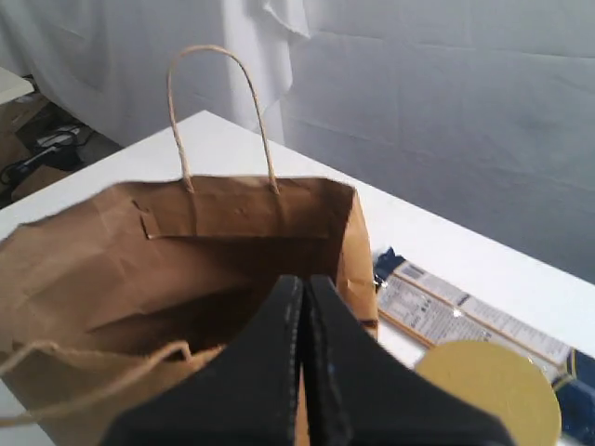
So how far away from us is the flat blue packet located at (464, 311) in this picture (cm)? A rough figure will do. 53 centimeters
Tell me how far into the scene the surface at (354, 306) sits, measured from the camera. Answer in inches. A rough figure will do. 11 inches
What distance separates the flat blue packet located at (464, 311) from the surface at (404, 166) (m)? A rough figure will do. 0.65 meters
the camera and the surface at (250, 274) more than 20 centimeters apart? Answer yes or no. Yes
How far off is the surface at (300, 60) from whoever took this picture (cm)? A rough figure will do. 119 centimeters
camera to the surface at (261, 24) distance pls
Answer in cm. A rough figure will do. 114 centimeters
